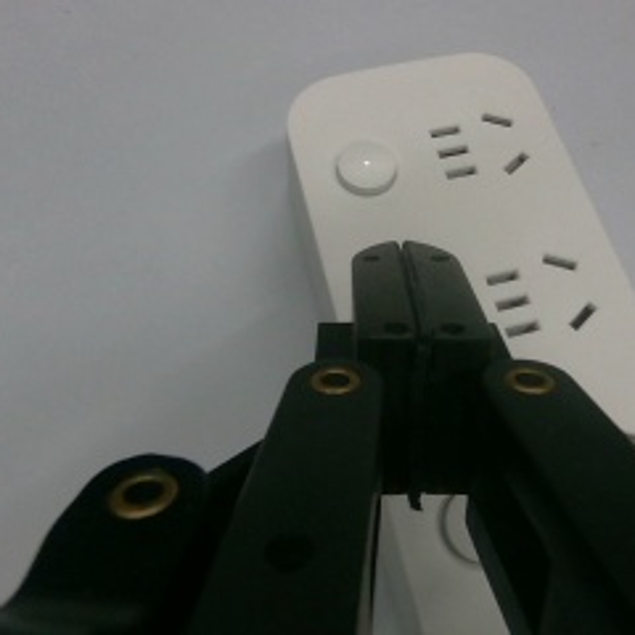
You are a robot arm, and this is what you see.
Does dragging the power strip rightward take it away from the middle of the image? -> yes
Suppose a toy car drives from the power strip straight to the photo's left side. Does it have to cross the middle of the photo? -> yes
